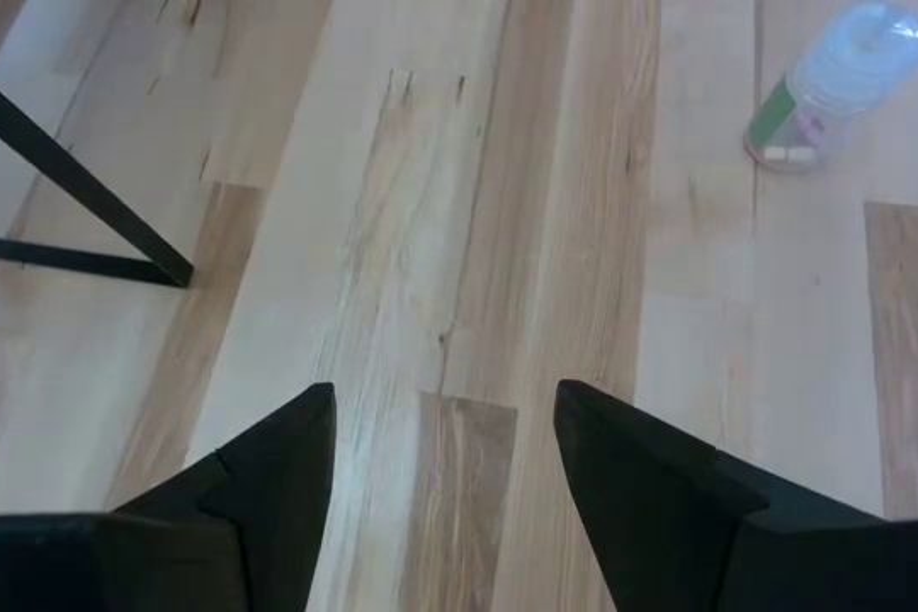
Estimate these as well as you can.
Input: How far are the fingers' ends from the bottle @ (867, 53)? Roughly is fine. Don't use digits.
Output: Twenty-one centimetres.
